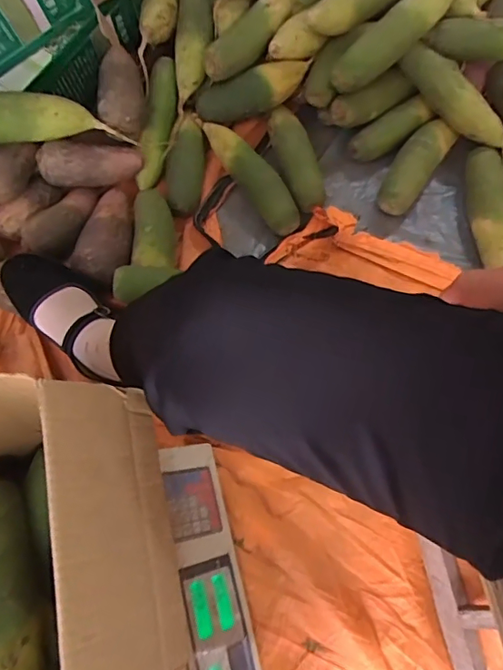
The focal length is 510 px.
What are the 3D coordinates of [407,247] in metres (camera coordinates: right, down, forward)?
(0.228, -0.128, 0.745)

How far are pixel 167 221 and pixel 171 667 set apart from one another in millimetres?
566

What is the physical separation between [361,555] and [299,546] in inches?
2.94

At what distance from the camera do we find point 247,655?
56.2 cm

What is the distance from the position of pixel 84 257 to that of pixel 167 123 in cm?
26.0

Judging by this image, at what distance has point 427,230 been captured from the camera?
0.768 m

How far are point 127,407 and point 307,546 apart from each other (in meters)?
0.350

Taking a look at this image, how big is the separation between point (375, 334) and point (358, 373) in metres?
0.027

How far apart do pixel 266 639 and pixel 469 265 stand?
56.8cm

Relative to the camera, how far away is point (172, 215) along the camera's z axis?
767mm

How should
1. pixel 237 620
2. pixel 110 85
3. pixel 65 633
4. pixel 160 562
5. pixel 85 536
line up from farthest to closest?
pixel 110 85, pixel 237 620, pixel 160 562, pixel 85 536, pixel 65 633

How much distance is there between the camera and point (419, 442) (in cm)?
29.9

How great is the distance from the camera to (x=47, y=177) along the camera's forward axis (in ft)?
2.397

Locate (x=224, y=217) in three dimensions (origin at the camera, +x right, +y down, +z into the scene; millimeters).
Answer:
(-41, -180, 776)

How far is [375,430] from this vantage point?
11.34 inches

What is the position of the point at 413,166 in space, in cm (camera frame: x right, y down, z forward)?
(23.5, -24.4, 73.5)

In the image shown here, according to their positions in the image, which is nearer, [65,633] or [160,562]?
[65,633]

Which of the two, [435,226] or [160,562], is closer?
[160,562]

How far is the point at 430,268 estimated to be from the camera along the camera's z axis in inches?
29.27

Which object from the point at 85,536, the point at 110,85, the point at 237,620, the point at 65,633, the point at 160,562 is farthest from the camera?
the point at 110,85

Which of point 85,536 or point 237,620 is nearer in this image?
point 85,536

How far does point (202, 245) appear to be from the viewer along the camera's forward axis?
76.4 cm

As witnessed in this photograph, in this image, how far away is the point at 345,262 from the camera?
30.50 inches
